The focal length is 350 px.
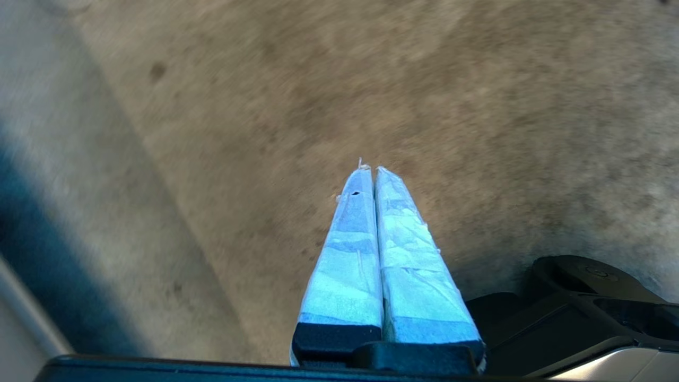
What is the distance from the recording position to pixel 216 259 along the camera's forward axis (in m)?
0.528

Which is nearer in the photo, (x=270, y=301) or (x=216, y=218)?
(x=216, y=218)

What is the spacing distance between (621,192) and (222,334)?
0.640 metres

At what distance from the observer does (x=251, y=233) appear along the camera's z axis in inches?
20.20

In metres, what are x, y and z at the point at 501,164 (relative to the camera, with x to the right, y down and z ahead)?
(0.224, -0.044, 0.474)

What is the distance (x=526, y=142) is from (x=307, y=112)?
0.982 feet

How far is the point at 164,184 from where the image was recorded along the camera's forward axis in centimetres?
49.6

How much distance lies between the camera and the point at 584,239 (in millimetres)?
502

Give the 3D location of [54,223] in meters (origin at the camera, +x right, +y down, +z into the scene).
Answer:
(-0.431, 0.042, 0.520)

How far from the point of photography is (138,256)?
1.740 feet

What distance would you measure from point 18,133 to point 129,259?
230 millimetres

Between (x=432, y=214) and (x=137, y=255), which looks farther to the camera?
(x=137, y=255)

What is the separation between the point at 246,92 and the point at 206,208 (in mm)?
179

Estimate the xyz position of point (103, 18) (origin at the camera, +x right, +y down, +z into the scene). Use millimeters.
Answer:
(-301, -226, 437)

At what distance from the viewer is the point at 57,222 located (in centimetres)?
51.9

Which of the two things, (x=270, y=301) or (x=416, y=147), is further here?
(x=270, y=301)

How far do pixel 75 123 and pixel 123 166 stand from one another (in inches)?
3.28

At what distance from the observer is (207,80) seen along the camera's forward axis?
1.489ft

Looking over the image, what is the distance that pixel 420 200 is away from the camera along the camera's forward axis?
1.616ft

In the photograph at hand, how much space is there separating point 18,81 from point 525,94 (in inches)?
26.62

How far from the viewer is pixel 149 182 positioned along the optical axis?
496 mm
